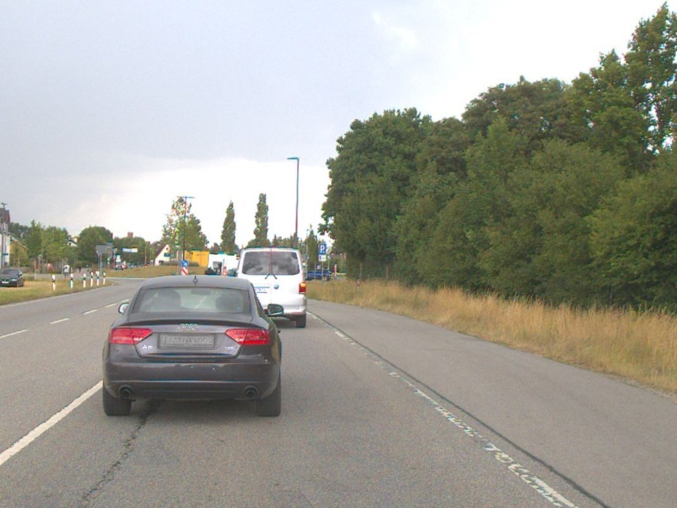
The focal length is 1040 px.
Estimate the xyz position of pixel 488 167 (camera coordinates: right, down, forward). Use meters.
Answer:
(6.20, -3.43, 43.71)

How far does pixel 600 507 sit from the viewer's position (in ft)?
22.4

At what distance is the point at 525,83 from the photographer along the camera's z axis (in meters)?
65.0

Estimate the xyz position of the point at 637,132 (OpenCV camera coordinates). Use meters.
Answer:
(12.58, -4.87, 44.71)

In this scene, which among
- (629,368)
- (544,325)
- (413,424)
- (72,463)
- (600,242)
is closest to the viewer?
(72,463)

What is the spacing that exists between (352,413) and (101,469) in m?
3.71

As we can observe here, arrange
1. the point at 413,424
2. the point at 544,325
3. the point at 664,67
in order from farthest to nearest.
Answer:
the point at 664,67
the point at 544,325
the point at 413,424

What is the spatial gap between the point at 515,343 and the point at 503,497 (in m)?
17.8

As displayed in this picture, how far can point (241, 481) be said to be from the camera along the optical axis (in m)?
7.47

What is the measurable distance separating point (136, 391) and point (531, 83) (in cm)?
6127

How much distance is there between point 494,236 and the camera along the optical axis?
40.5 metres

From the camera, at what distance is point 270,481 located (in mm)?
7521

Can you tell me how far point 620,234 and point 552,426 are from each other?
66.2 ft

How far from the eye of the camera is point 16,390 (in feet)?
41.7

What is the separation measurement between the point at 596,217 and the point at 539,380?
684 inches

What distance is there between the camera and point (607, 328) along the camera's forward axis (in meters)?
20.0

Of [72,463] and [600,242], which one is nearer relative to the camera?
[72,463]

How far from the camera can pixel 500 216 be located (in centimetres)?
4407

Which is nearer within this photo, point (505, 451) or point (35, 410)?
point (505, 451)

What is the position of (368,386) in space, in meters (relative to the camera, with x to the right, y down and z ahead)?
(0.39, 1.64, 13.54)

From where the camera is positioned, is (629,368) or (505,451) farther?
(629,368)

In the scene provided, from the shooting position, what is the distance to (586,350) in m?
20.5

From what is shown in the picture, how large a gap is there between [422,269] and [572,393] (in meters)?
35.9
